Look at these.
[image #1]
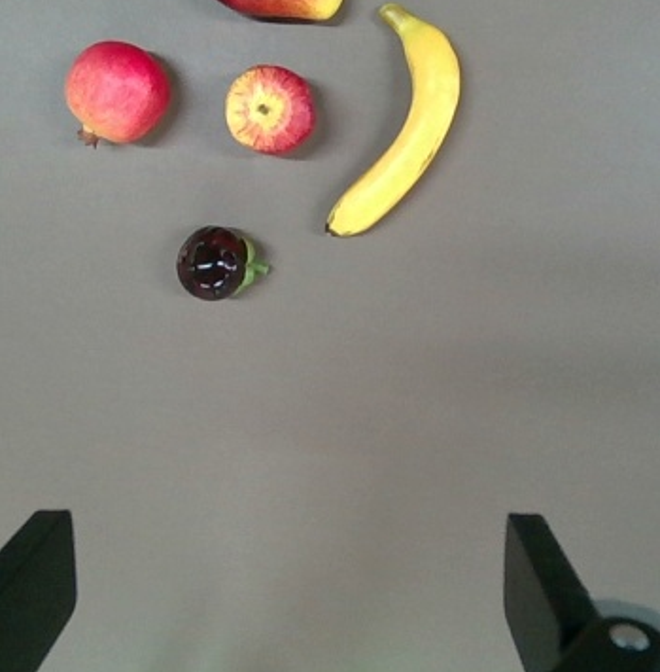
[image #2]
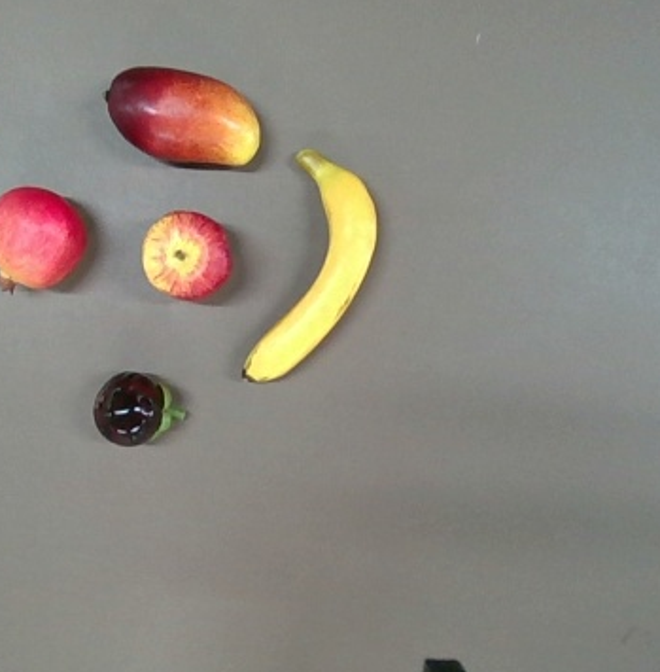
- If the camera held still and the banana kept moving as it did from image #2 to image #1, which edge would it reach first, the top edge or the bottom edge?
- the top edge
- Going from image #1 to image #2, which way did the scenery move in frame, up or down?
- down
